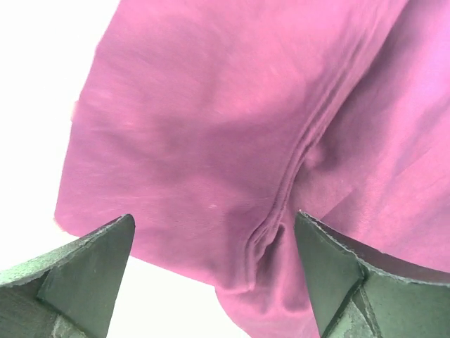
fingertips to the cloth wrap at (211,127): 8.1 cm
